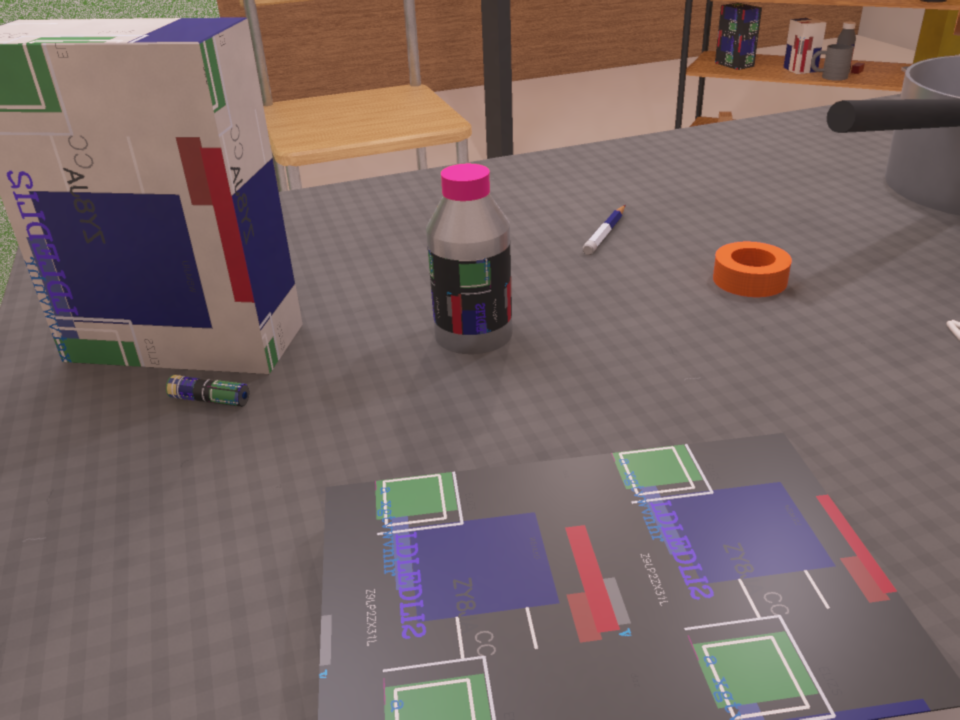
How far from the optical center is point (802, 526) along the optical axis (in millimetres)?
379

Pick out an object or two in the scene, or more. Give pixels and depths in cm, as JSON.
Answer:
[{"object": "battery", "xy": [207, 390], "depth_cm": 51.5}, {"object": "pencil", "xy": [602, 231], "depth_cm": 69.2}]

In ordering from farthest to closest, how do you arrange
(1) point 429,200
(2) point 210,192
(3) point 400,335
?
(1) point 429,200
(3) point 400,335
(2) point 210,192

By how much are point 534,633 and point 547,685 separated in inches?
0.96

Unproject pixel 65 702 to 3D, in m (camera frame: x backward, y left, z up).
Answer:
(-0.347, 0.171, -0.141)

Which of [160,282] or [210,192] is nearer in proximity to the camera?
[210,192]

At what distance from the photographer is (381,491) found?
1.347 feet

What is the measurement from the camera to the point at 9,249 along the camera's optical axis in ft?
5.957

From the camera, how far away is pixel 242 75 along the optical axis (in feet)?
1.596

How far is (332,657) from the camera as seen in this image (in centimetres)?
33.0

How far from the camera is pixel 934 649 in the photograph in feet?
1.054

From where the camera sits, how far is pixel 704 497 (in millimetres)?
397

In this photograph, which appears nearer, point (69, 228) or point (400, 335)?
point (69, 228)

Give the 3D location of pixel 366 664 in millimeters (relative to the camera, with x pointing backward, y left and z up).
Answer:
(-326, 44, -118)

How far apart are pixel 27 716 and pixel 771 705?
29.3 centimetres

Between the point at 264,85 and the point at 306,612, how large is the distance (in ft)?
6.183

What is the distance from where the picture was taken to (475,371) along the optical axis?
54.1 cm

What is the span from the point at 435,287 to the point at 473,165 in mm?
81
